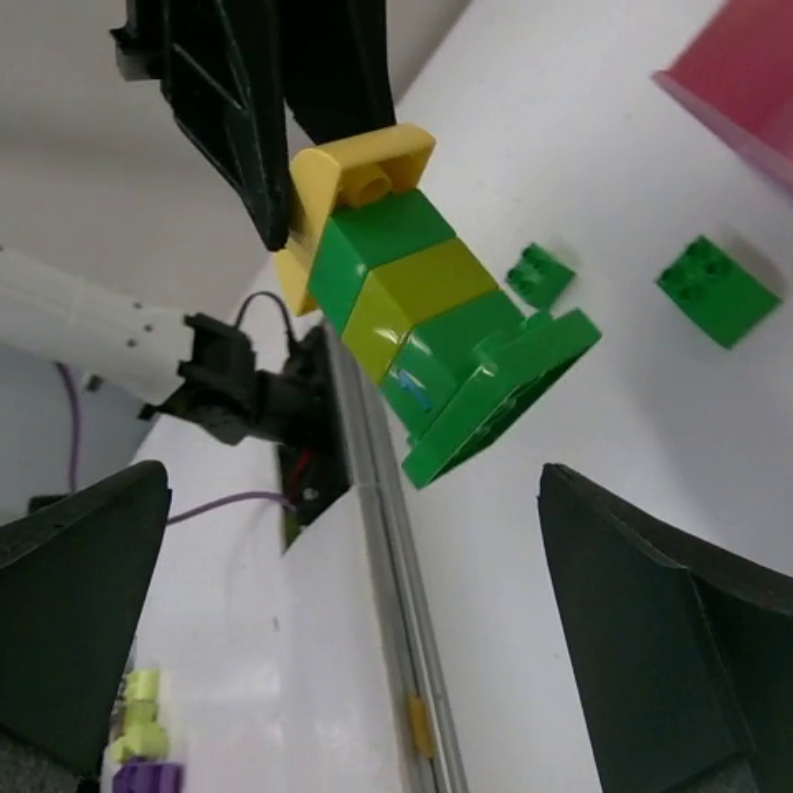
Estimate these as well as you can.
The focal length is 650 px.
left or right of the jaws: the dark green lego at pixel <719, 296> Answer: right
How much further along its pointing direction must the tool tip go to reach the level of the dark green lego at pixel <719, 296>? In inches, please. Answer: 5.8 inches
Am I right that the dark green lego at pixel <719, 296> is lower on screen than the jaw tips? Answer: no
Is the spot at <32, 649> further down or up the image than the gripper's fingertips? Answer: down
